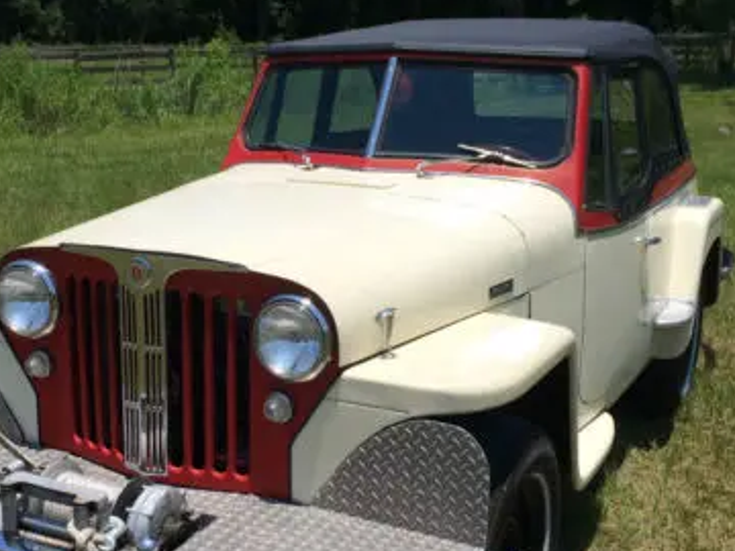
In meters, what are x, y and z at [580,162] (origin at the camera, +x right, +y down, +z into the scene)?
(0.73, -0.39, 3.86)

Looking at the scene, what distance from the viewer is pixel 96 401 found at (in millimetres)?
3003

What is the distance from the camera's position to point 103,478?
2962 mm

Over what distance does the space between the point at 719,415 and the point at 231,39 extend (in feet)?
54.0

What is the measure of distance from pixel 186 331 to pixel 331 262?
0.44 metres

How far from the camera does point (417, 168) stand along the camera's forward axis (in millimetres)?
3876

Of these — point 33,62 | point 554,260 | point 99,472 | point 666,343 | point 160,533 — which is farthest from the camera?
point 33,62

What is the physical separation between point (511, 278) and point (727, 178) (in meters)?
9.36

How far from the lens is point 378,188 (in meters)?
3.73

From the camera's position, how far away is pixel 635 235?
4303 millimetres

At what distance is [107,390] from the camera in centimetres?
298

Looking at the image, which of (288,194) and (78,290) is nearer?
(78,290)

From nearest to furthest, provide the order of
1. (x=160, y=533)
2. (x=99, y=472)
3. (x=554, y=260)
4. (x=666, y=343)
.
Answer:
1. (x=160, y=533)
2. (x=99, y=472)
3. (x=554, y=260)
4. (x=666, y=343)

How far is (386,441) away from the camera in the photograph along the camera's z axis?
2678 millimetres

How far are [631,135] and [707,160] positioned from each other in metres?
9.53

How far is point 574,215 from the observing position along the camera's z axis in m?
3.79

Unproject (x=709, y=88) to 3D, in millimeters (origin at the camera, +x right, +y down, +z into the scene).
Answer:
(7202, -3944, 23918)

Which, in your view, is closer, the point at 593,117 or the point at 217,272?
the point at 217,272

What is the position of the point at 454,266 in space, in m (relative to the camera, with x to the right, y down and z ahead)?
(0.25, -0.03, 3.19)

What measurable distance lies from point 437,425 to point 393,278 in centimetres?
51

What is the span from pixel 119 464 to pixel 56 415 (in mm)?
263

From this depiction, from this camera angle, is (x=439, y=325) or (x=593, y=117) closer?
(x=439, y=325)

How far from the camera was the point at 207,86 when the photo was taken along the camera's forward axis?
1758cm
